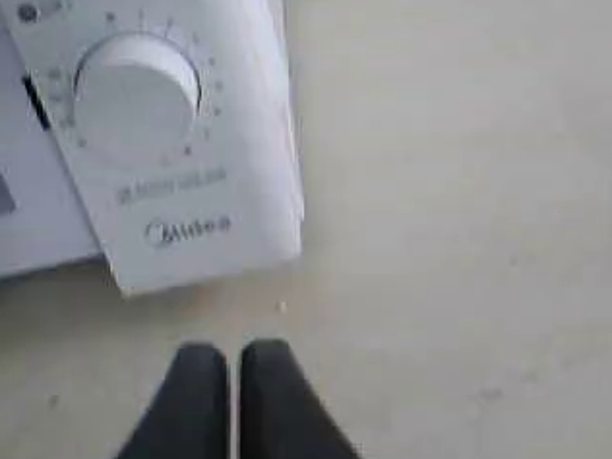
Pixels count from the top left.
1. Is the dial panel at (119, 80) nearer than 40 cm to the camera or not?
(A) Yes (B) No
A
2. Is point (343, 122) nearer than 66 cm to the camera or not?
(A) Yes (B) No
A
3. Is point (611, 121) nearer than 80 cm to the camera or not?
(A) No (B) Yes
B
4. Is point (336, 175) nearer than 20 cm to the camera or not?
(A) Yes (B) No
B
